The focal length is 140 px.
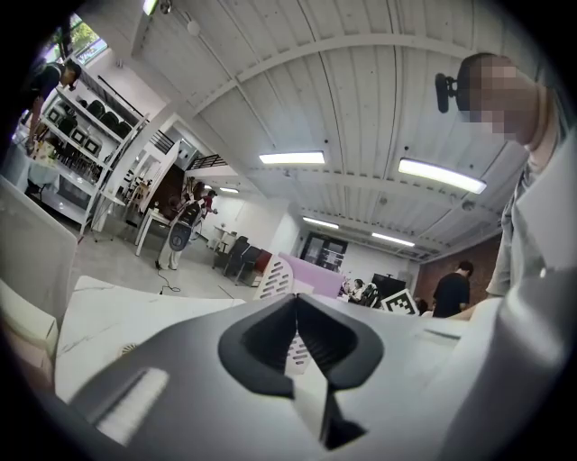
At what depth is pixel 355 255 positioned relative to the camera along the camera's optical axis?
4.526m

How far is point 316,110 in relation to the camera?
4.761 feet

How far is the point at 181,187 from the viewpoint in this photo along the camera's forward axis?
18.858 ft

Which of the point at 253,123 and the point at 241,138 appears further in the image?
the point at 241,138

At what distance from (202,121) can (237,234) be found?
10.959 ft

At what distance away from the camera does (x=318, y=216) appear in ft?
14.663

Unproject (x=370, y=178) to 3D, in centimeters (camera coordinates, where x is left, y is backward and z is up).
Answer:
(-143.2, -214.8, 88.2)

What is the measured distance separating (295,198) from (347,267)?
2.978 m

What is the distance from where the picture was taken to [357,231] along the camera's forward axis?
4.168 metres

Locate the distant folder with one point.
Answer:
(312,275)

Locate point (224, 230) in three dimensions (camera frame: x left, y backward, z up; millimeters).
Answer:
(2319, -4481, -112)

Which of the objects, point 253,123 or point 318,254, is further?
point 318,254

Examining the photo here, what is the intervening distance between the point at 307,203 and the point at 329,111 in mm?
2912

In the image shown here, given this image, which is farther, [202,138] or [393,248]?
[393,248]

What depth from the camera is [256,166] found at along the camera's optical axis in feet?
11.000

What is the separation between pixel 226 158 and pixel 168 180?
5208 mm

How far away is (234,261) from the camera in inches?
123.31

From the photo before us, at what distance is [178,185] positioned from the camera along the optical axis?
5.674 meters
